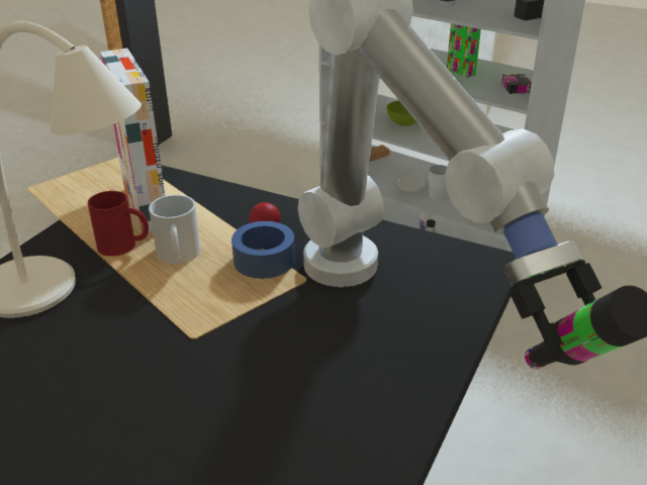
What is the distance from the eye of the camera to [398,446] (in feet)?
3.11

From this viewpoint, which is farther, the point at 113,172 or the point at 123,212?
the point at 113,172

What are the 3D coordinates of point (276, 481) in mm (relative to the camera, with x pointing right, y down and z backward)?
(-58, 294, -903)

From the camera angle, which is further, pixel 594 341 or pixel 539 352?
pixel 539 352

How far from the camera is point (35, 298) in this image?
1.18 m

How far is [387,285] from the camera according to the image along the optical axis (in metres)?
1.24

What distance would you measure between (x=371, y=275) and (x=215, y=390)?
350mm

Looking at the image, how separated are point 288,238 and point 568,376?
3.680ft

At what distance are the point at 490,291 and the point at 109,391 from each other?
621mm

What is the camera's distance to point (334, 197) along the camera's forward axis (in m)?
1.16

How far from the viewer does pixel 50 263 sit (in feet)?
4.15

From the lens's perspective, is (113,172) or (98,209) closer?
(98,209)

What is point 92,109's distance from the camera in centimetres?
92.8

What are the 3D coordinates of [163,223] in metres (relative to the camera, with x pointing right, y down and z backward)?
(-0.271, -0.032, -1.243)

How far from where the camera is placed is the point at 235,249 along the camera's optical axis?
124.6 cm

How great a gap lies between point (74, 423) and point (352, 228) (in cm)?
50.4

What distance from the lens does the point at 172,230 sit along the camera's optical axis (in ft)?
4.03
